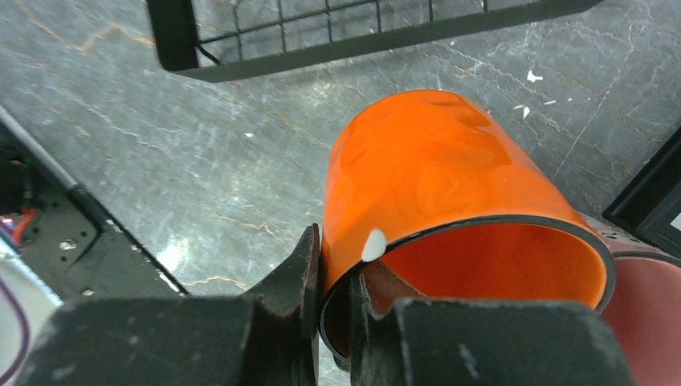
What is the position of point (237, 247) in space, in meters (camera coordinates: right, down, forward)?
(-0.095, 0.050, 0.324)

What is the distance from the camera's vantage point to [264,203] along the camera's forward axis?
310mm

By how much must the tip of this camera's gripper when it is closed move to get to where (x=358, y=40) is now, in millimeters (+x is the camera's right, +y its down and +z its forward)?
(13, -108, 57)

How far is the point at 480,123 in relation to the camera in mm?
122

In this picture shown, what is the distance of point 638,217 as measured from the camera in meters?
0.23

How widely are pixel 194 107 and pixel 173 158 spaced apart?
0.171ft

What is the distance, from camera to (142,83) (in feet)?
1.01

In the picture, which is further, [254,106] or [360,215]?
[254,106]

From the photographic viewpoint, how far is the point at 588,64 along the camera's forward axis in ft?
0.81

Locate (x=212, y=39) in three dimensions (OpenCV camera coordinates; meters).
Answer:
(-0.097, -0.119, 0.266)

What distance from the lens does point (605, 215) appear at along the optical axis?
261 millimetres

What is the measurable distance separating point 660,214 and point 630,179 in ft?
0.13

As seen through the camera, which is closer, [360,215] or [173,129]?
[360,215]

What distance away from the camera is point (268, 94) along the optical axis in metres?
0.29

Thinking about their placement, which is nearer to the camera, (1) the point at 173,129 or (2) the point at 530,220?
(2) the point at 530,220

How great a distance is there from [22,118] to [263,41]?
25.9 centimetres

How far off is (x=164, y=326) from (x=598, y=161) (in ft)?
1.01

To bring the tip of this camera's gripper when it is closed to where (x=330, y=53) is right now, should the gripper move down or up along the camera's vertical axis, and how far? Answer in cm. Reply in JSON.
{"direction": "up", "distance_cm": 10.9}

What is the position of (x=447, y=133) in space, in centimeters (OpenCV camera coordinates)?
(3.6, -2.0, 11.4)

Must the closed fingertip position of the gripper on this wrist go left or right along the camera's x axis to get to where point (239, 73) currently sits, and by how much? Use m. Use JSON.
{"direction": "left", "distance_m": 0.068}

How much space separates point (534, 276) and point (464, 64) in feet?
0.59

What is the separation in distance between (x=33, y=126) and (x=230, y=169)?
0.683 ft

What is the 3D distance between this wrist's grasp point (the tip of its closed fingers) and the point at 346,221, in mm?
45

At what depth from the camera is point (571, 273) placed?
0.401 feet

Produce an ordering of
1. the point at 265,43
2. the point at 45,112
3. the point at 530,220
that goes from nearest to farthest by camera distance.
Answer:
the point at 530,220, the point at 265,43, the point at 45,112

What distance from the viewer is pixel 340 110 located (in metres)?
0.28

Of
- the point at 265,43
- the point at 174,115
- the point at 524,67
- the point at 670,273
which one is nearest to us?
the point at 670,273
